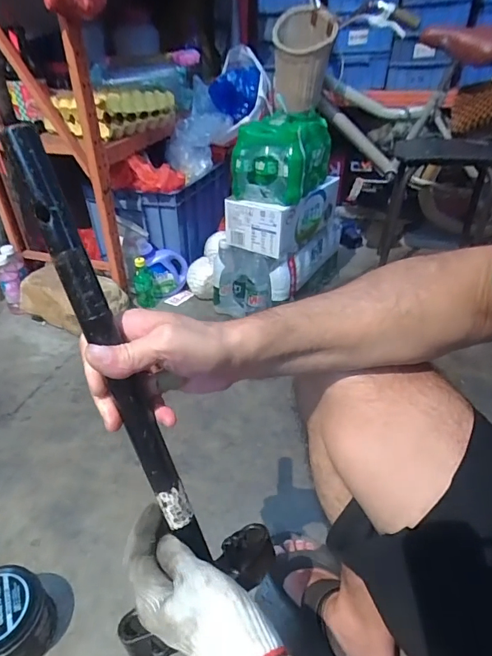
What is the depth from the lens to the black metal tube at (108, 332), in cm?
31.1
